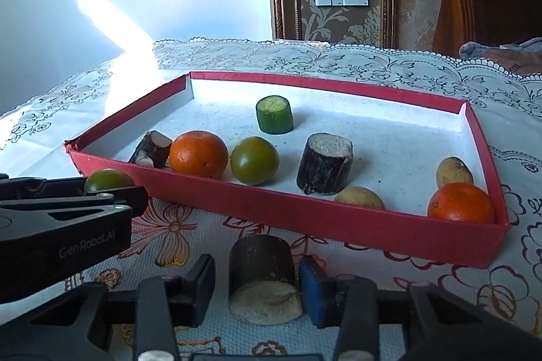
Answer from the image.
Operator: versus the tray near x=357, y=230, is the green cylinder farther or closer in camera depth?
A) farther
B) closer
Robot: A)
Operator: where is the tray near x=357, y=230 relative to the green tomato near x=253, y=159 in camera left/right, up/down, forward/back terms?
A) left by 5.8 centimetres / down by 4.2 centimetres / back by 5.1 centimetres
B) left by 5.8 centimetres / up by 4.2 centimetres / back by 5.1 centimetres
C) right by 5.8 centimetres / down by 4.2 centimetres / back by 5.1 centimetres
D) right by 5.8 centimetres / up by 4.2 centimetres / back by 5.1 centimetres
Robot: C)
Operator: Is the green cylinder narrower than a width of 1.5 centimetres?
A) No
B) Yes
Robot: A)
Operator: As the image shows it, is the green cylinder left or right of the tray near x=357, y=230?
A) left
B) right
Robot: A)
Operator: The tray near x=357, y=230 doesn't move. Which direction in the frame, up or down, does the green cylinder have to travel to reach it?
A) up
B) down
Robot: B)
